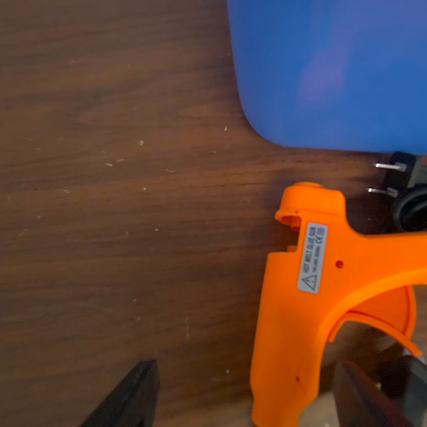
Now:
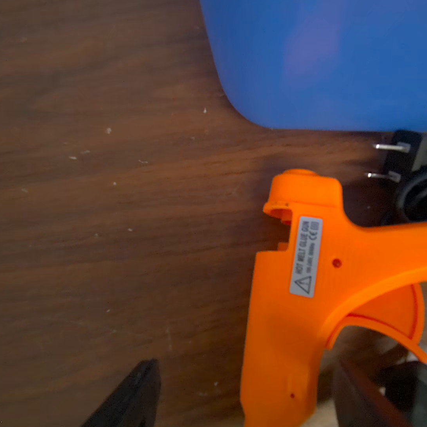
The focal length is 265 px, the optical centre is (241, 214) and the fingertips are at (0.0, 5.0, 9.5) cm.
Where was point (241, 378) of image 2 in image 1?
[251, 366]
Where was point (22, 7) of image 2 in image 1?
[72, 35]
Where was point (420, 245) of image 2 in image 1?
[412, 250]
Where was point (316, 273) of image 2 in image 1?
[321, 273]
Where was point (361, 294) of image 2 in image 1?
[360, 292]
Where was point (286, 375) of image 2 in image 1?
[292, 359]
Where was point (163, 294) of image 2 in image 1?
[183, 288]
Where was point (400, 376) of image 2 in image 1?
[394, 370]
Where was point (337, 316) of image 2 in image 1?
[339, 311]
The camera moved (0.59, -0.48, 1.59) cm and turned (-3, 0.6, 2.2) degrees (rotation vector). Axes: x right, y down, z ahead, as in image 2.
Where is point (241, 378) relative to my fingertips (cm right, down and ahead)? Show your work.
Match in image 1: (251, 366)
Lens distortion: small
With the camera's turn undone = (251, 366) rotated by (3, -0.6, -2.2) degrees = (253, 348)
Shift in y = 348 - 378 = -30 px
Pixels from centre = 348 - 214 = 134 px
Depth = (focal length * move down - pixels from centre * move ahead) / shift = (265 * (-0.48) - 134 * 1.59) / (-30) = (-127.2 - 213.06) / (-30) = -340.26 / (-30) = 11.3 cm
Right of the camera ≈ 0.0 cm
Down from the camera ≈ 6.5 cm
Offset = (right, down, depth) - fingertips = (0.0, 6.5, 11.3) - (0.0, 5.0, 9.5) = (0.0, 1.5, 1.8) cm
Would the fingertips close on that exact spot? no
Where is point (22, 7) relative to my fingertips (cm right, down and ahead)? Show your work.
Match in image 1: (72, 35)
Lens distortion: small
With the camera's turn undone = (72, 35) rotated by (3, -0.6, -2.2) degrees = (54, 20)
Shift in x = 54 - 22 = 32 px
Pixels from centre = 54 - 241 = -187 px
Depth = (focal length * move right - pixels from centre * move ahead) / shift = (265 * 0.59 - (-187) * 1.59) / 32 = (156.35 - (-297.33)) / 32 = 453.68 / 32 = 14.2 cm
Right of the camera ≈ -11.7 cm
Down from the camera ≈ -10.4 cm
Offset = (right, down, depth) - fingertips = (-11.7, -10.4, 14.2) - (0.0, 5.0, 9.5) = (-11.7, -15.4, 4.7) cm
Would the fingertips close on that exact spot? no
